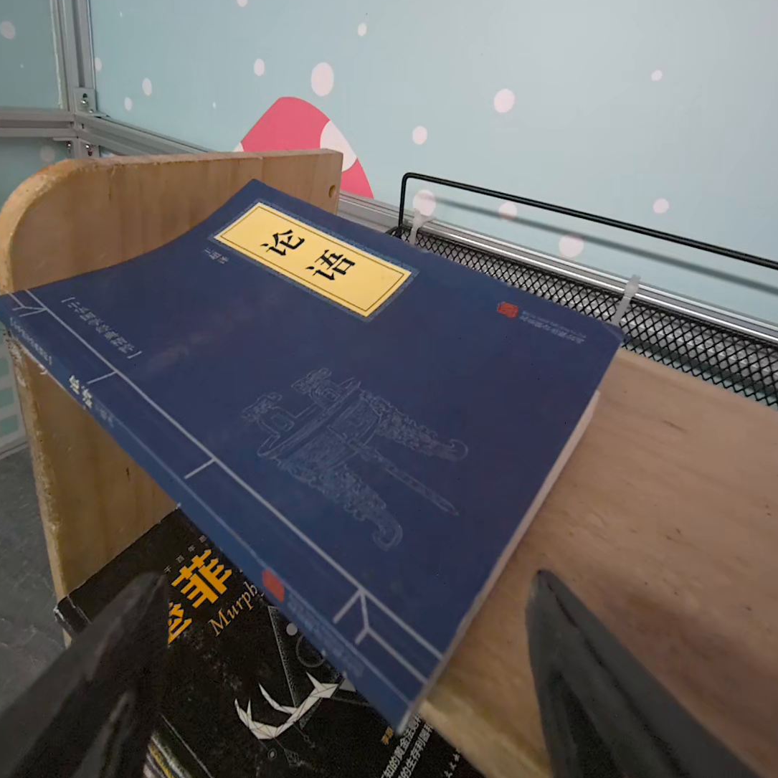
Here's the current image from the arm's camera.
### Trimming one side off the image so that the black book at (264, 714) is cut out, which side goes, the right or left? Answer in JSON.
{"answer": "left"}

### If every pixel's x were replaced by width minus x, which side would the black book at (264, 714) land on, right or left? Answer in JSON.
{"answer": "right"}

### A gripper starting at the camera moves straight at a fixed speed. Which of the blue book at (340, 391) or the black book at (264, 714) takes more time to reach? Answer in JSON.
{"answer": "the black book"}

